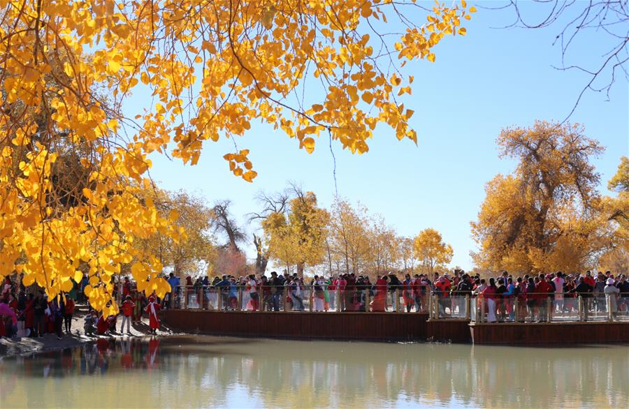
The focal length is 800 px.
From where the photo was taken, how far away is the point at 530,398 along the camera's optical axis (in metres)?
15.4

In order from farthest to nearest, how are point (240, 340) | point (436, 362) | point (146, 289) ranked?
point (240, 340) → point (436, 362) → point (146, 289)

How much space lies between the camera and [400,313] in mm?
27984

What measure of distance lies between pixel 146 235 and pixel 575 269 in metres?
40.6

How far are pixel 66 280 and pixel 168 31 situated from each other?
2324mm

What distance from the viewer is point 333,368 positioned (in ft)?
65.9

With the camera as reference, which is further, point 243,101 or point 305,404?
point 305,404

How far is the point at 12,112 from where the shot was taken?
793 centimetres

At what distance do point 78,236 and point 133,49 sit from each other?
1.78 metres

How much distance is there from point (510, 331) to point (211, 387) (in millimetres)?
12367

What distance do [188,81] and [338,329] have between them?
71.0ft

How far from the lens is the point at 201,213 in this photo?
50812 mm

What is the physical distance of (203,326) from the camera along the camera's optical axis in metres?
31.6

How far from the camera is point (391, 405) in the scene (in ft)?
47.5

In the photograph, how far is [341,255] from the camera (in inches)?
2389

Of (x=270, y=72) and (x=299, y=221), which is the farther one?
(x=299, y=221)

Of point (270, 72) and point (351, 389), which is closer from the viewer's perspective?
point (270, 72)

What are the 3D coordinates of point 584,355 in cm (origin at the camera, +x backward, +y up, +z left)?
(-2267, -431, -770)

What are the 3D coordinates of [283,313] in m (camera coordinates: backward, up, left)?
(-29.66, -4.05, 1.16)

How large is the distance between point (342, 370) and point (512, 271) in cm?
2924

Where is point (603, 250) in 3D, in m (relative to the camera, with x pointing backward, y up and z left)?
(-46.56, -2.72, -16.92)

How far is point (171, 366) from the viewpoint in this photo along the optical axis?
20250 millimetres

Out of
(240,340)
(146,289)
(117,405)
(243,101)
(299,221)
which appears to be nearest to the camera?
(146,289)
